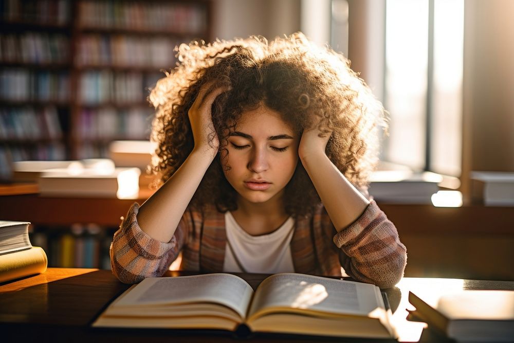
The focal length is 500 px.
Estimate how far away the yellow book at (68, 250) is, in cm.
238.9
